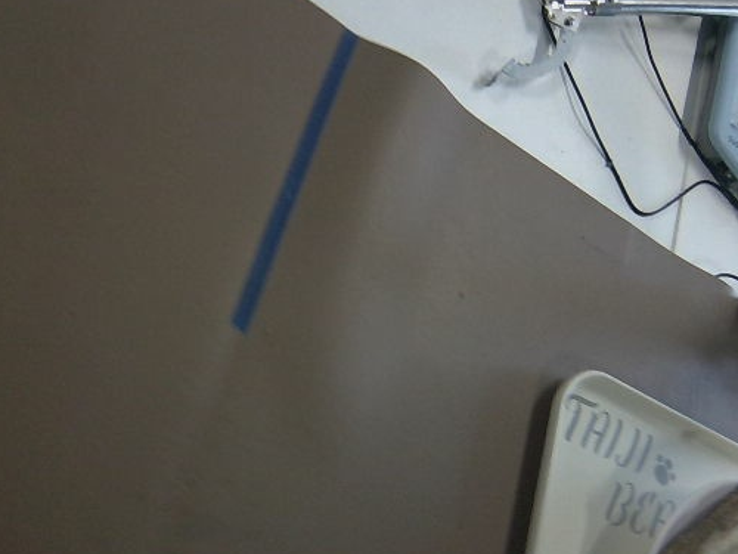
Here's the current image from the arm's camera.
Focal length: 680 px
Question: Checking: how far is the point at <445, 435> from my camera right now in meters?
Answer: ~0.391 m

Question: From this vantage point, how far off is the point at <737, 340> in meters?
Answer: ~0.532 m

Question: Along the viewing direction, how far away is the point at <486, 324> in meters?
Answer: ~0.421 m

Question: What's the as-the-crow-flies distance from the point at <247, 198> to the point at <552, 279> in meters?
Answer: ~0.211 m

